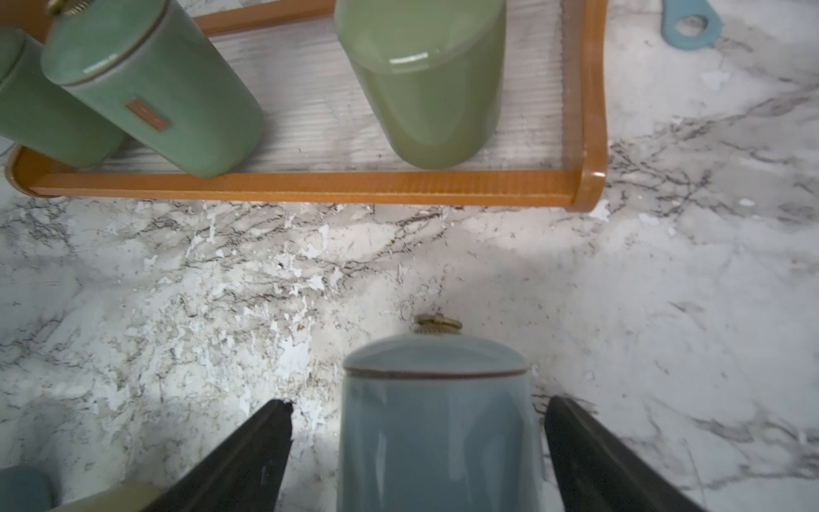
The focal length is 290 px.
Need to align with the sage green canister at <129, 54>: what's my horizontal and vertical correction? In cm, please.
14.8 to the left and 10.8 up
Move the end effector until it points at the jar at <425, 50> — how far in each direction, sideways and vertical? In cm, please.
0.4 to the right and 10.4 up
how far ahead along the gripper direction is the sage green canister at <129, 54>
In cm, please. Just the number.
11.2
